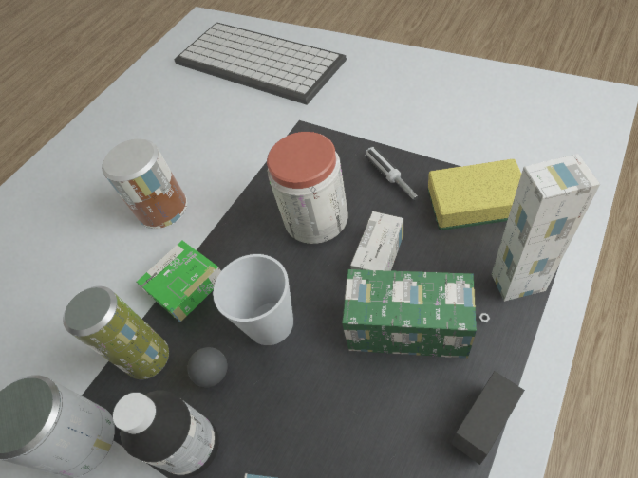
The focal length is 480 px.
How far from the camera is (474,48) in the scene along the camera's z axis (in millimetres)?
2130

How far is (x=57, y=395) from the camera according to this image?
0.442m

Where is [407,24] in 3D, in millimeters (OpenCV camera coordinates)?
(435, -1048, 2310)

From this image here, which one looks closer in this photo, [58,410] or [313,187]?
[58,410]

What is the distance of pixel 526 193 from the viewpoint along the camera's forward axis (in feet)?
1.376

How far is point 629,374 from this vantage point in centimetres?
125.5

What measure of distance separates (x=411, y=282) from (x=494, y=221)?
0.182 metres

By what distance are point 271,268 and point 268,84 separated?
0.414 m

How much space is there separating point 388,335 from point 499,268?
0.154 m

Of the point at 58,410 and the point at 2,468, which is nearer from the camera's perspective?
the point at 58,410

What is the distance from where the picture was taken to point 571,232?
44.6 cm

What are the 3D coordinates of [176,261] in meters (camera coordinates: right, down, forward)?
(-0.181, 0.028, 0.609)

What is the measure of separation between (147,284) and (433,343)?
0.351m

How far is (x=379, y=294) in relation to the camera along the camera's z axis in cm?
48.9

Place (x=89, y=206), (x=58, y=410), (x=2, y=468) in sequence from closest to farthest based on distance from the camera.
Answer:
(x=58, y=410) → (x=2, y=468) → (x=89, y=206)

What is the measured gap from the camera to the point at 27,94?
7.953 feet

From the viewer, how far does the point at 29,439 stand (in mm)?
420

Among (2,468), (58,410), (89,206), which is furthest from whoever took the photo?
(89,206)

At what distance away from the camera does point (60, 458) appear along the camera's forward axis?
0.454m

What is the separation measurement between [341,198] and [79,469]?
15.91 inches

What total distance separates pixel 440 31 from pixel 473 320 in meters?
2.115

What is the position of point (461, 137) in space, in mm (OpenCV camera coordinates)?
(212, -151, 700)
